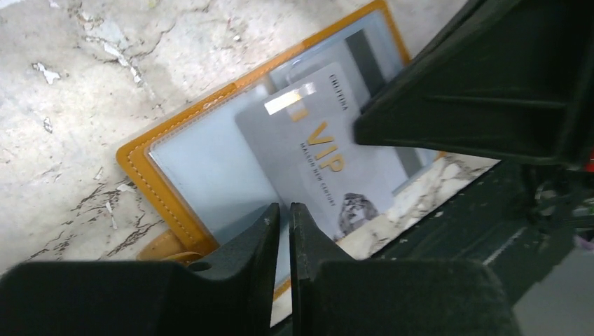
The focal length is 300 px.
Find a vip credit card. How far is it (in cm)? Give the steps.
Location: (337, 175)
Opposite edges: (283, 89), (367, 221)
Size in the image = sqrt((367 - 283)^2 + (221 - 89)^2) = 156 px
Physical size ≈ 8.6 cm
Distance = focal length * physical size / size in the image = 300 * 8.6 / 156 = 16.5 cm
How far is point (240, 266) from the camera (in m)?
0.073
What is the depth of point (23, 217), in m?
0.113
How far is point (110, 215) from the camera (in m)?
0.125
